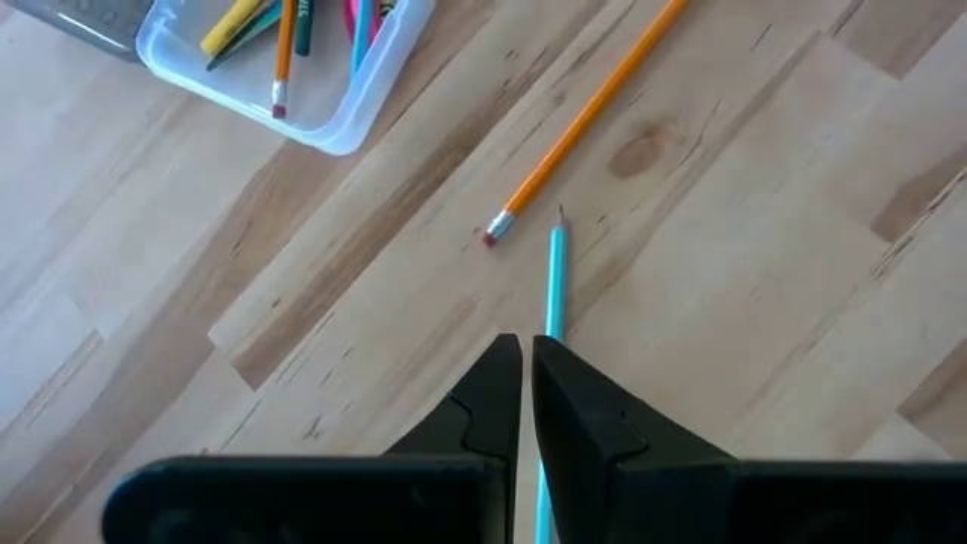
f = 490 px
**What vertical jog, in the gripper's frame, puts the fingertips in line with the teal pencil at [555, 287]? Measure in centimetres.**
3.0 cm down

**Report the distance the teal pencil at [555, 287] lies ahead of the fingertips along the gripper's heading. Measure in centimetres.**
12.2 cm

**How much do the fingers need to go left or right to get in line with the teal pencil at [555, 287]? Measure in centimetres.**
2.2 cm right

